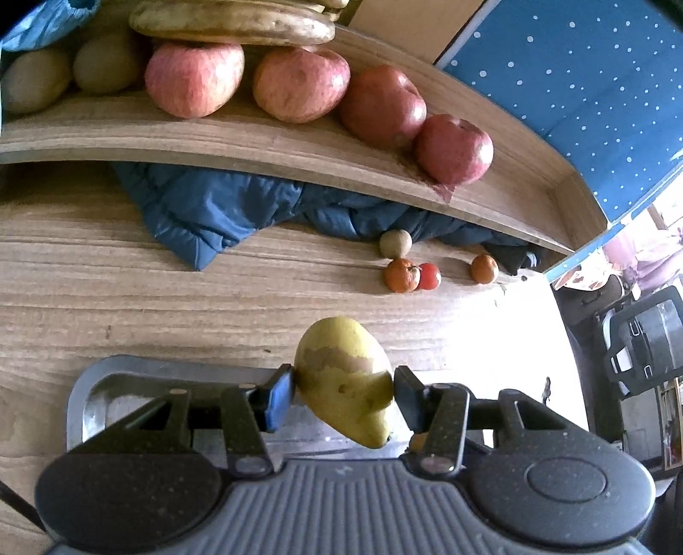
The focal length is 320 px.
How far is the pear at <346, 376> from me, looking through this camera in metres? About 0.133 meters.
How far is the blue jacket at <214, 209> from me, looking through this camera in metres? About 0.193 meters.
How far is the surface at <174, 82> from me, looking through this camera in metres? About 0.130 meters.
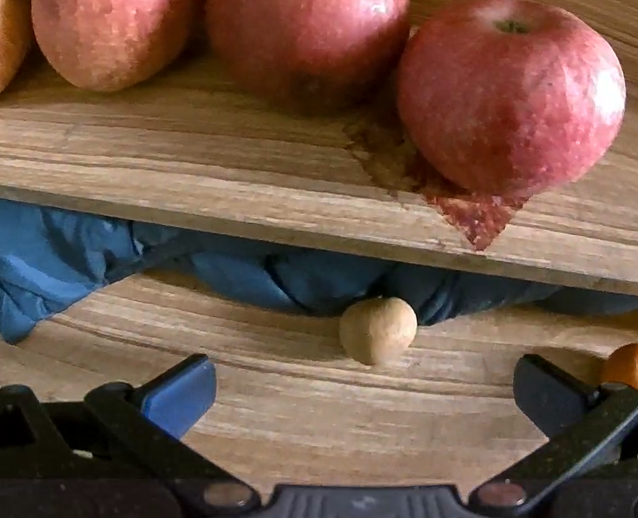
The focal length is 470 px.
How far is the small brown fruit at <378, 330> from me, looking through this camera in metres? About 0.172 meters.
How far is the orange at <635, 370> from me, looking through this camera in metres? About 0.163 meters.
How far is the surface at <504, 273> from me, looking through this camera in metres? About 0.144 meters.
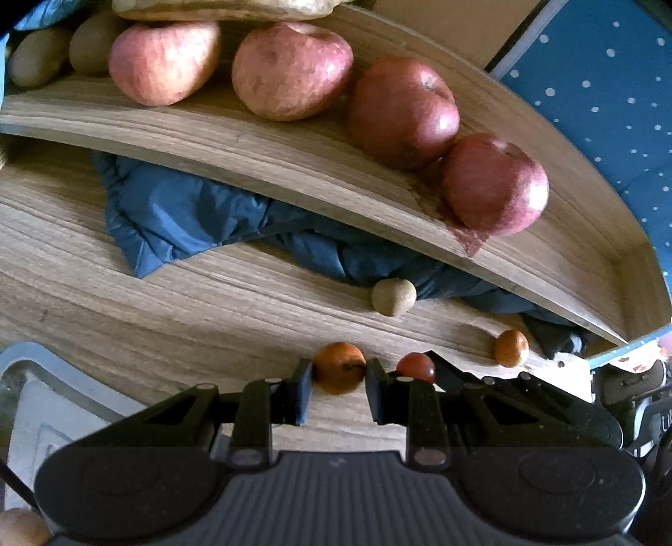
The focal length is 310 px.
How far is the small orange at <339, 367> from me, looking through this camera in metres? About 0.150 meters.
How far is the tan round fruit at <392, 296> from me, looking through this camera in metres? About 0.201 meters.
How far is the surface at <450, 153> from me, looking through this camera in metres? About 0.160 meters.
